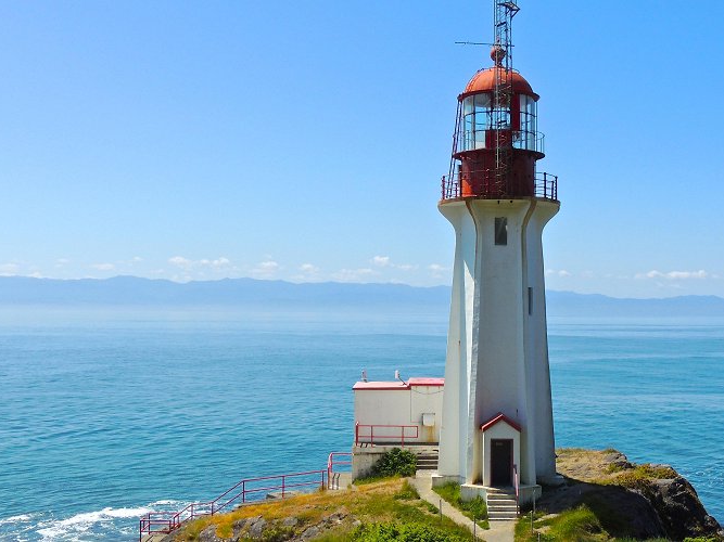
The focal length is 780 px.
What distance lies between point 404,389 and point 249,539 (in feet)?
32.2

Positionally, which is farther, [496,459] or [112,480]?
[112,480]

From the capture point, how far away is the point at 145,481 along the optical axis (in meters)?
39.9

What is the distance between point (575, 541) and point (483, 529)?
8.59 ft

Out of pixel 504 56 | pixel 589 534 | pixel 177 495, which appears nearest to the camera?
pixel 589 534

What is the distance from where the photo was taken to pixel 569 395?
7296 cm

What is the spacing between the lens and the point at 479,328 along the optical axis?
24.3 m

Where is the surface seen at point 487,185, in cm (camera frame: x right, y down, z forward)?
(394, -267, 2431)

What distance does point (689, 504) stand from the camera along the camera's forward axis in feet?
91.5

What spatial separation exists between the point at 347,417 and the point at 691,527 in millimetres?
34093

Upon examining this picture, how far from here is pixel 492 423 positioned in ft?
78.3

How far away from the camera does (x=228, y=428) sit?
54929mm

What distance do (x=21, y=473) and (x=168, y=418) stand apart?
59.4 ft

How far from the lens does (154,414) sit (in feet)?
200

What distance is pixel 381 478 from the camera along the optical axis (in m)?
28.2

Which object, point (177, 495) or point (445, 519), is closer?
point (445, 519)

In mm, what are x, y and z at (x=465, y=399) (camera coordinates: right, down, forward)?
(3280, 4091, 24682)

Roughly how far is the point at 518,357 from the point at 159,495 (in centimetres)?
2117

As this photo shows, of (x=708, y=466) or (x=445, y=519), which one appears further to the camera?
(x=708, y=466)

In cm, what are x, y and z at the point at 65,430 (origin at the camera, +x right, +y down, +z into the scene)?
(-2041, 1103, 5325)

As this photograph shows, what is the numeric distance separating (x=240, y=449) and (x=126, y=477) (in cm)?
864

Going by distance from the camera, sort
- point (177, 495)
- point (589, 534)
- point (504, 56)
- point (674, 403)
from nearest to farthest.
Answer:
point (589, 534)
point (504, 56)
point (177, 495)
point (674, 403)

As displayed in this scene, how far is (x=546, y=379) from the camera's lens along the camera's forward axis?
2558 cm
